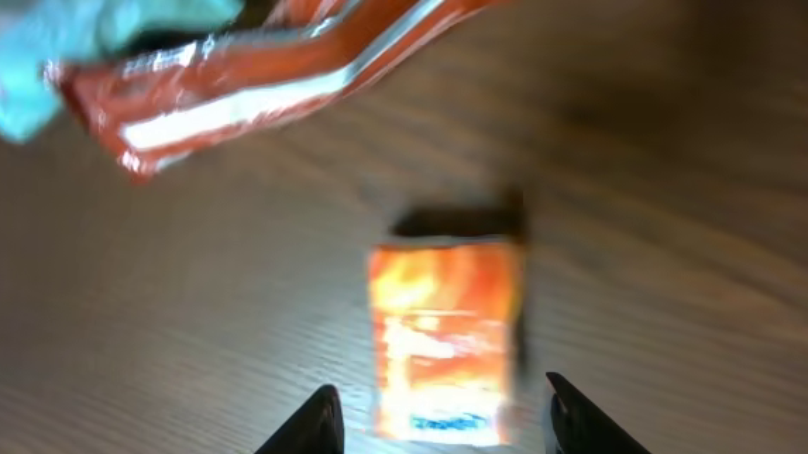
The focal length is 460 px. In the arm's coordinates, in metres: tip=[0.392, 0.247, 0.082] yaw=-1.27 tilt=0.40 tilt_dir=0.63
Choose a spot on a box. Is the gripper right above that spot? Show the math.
Box: at (447, 339)
Spot straight below the gripper: (452, 350)
Gap right in the picture ~ -0.001 m
Gap up in the picture ~ 0.003 m
Picture right, in the arm's axes = (cos(yaw), sin(yaw)) = (cos(-1.27), sin(-1.27)) = (0.296, -0.955)
Picture up, in the arm's axes = (-sin(yaw), cos(yaw)) = (0.955, 0.296)
Move = gap right * picture right + gap up * picture up = -0.001 * (0.296, -0.955) + 0.003 * (0.955, 0.296) = (0.003, 0.002) m
Goal = tip + move = (0.392, 0.247) + (0.003, 0.002) = (0.395, 0.249) m
Length of the move = sqrt(0.003**2 + 0.002**2) = 0.004 m
Lined up (within 0.02 m)? 0.004 < 0.02, so yes
